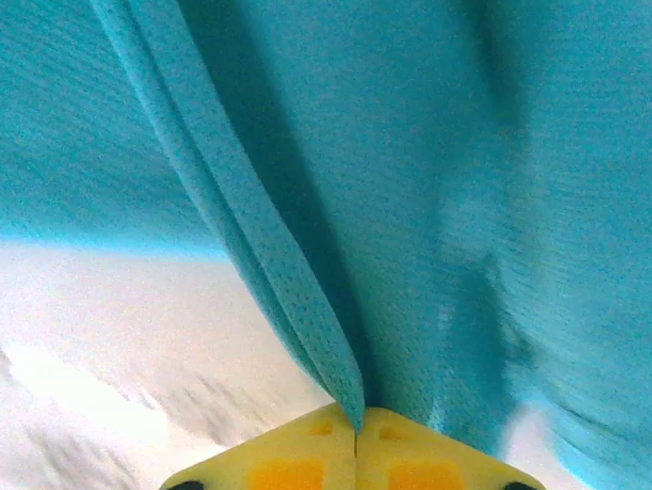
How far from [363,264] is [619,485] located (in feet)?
0.28

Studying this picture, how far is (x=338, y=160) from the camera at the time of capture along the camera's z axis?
9.3cm

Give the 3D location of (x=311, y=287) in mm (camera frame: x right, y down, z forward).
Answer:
(-3, 8, 93)

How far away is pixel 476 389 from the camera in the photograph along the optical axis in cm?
10.5

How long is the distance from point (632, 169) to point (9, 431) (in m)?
0.14

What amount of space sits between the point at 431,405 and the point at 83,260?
0.252ft

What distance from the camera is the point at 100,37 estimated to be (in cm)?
8.9

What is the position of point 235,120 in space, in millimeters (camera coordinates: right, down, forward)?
(-17, -24, 93)

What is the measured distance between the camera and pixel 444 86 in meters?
0.09

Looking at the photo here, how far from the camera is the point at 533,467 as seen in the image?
0.11 metres

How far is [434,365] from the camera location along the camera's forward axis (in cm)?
10.0

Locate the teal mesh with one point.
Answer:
(279, 267)

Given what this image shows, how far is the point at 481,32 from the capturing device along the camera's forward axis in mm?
91

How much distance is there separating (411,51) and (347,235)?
0.04 metres

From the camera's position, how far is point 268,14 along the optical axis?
89mm
